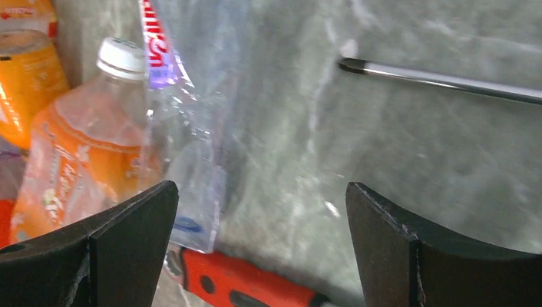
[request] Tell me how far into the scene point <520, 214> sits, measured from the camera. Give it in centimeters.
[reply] It's 11.7 cm away.
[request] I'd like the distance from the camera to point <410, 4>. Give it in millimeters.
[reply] About 126 mm from the camera.
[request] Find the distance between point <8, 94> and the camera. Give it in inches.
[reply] About 9.7 in from the camera.
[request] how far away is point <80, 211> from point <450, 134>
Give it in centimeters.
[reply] It's about 23.0 cm.
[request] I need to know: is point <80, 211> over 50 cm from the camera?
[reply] No.
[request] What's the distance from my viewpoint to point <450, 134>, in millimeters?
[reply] I'd say 126 mm.
